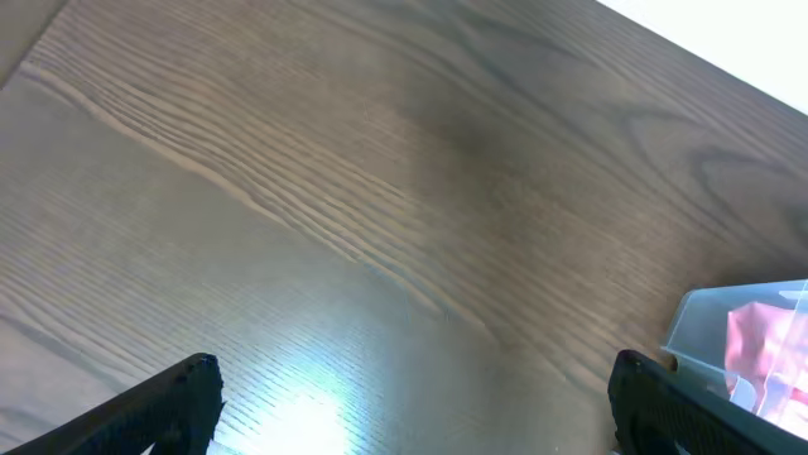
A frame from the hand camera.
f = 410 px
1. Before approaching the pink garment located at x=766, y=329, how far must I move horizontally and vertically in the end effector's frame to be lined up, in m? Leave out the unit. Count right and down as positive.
(0.285, 0.140)
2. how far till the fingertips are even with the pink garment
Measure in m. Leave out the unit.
0.182
